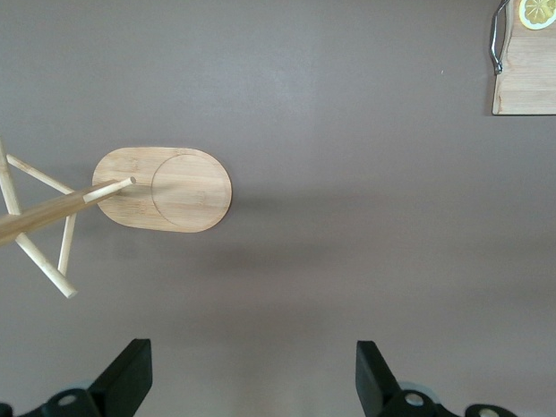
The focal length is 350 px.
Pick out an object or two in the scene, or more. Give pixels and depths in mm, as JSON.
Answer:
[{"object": "rack", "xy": [42, 217], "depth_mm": 337}]

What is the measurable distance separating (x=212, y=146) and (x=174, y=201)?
109mm

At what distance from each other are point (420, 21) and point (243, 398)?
716 mm

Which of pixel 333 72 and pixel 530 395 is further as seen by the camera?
pixel 530 395

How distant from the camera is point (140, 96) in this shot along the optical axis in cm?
53.0

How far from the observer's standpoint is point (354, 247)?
594mm

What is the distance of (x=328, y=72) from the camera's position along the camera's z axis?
0.53m

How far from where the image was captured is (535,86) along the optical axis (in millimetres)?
531

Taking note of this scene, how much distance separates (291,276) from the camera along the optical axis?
602mm

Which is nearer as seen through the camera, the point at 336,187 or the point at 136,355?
the point at 136,355

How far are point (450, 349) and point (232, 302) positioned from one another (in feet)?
1.38

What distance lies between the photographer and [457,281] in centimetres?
61.6

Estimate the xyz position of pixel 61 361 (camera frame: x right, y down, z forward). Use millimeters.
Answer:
(-397, 282, 625)

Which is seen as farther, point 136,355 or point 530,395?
point 530,395

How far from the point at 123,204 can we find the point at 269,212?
0.775 ft

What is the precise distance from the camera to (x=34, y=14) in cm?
50.2

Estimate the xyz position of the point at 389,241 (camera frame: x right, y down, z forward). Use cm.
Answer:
(19.0, 5.6, 59.4)

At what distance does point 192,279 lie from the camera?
59.8 centimetres
